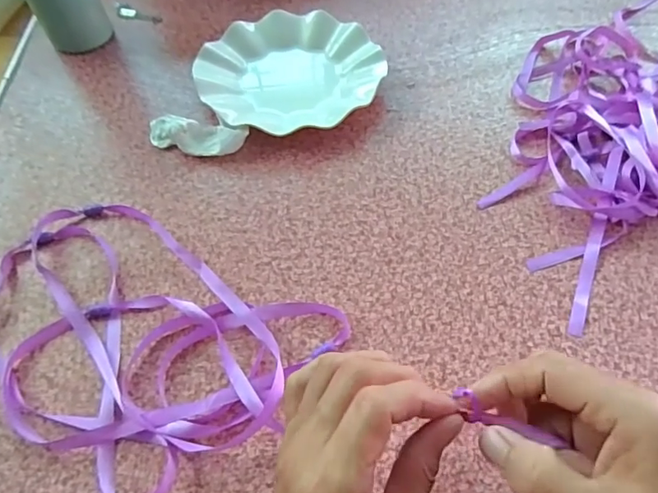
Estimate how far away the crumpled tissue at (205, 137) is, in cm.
45.4
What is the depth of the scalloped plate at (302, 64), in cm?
50.6
